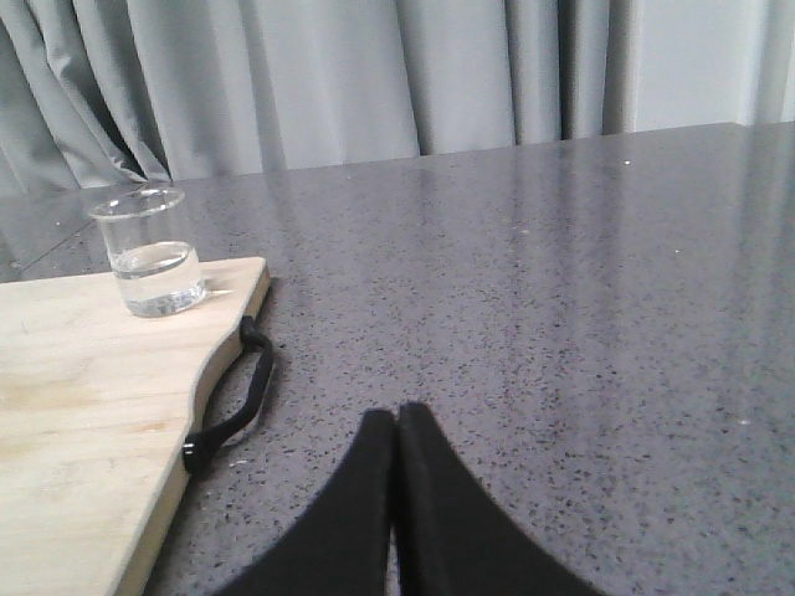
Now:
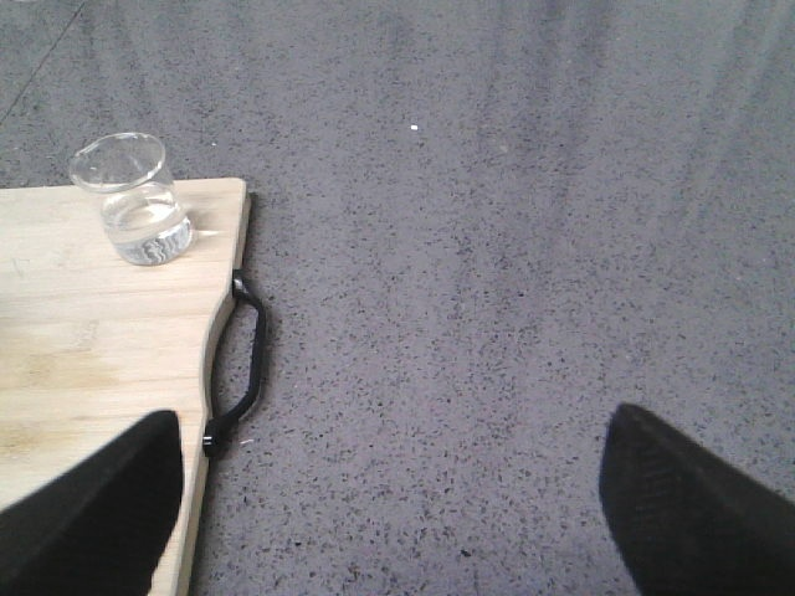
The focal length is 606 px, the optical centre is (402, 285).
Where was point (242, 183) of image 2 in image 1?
[262, 260]
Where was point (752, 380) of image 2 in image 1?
out of view
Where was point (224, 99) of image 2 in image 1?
[256, 224]
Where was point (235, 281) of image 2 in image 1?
[244, 325]
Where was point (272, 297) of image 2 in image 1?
[283, 345]
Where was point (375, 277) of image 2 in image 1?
[395, 324]
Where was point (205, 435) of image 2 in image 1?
[187, 441]
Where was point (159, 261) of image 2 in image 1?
[167, 313]
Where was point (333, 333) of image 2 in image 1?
[347, 367]
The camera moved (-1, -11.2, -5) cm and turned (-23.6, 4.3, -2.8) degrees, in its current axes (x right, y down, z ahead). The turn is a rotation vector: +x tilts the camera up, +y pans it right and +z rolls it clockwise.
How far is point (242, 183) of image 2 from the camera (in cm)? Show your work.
Match in image 1: (262, 260)
Lens distortion: small
With the camera's turn undone = (262, 260) rotated by (23.6, -4.3, 2.8) degrees = (202, -23)
Parallax in y = -23 - 183 = -206 px
Pixels from centre = -23 - 285 = -308 px
Depth = (focal length · move down - pixels from centre · move ahead) / parallax = (606 · (-11.2) - (-308) · (-5)) / (-206) = (-6787.2 - 1540) / (-206) = -8327.2 / (-206) = 40.4 cm
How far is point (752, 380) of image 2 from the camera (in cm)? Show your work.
Match in image 1: out of view, so can't triangulate
Depth ≈ 31.7 cm
